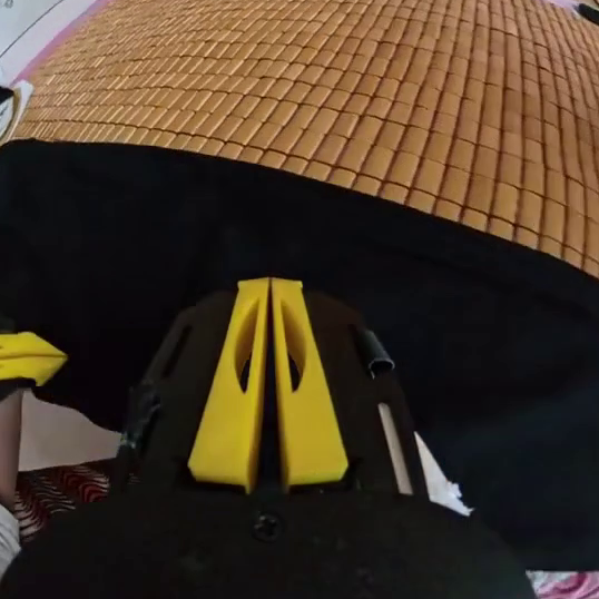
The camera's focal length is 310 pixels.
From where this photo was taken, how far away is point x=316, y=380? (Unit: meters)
0.078 m
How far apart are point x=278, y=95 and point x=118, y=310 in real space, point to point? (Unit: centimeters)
28.6 cm
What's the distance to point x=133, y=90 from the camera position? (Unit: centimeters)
36.2 cm
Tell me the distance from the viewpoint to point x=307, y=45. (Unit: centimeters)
33.3 cm
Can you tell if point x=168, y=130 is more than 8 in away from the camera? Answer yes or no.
yes
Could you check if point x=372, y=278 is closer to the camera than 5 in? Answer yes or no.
no
